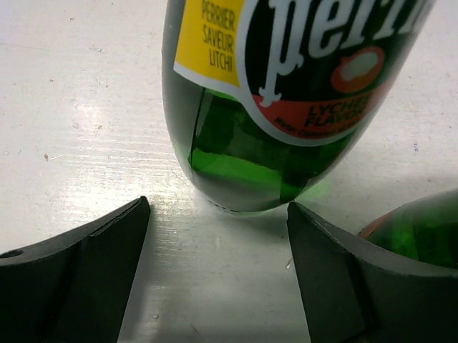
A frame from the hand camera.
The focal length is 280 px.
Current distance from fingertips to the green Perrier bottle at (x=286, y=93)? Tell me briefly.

From the fingertips, the distance to the green Perrier bottle at (x=286, y=93) comes to 95 millimeters.

